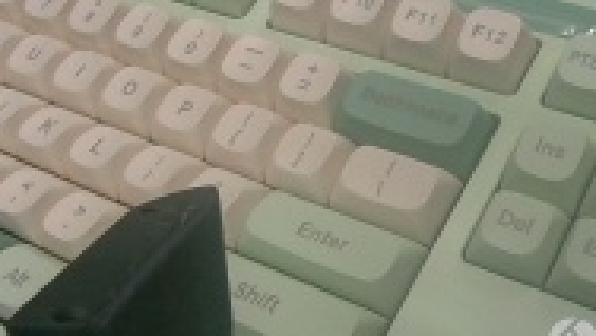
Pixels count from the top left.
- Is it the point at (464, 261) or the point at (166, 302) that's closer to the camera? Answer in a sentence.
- That's the point at (166, 302).
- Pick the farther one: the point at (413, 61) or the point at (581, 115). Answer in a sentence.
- The point at (413, 61) sits farther back.
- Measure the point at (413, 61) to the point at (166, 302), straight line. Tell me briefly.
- Approximately 113 mm.
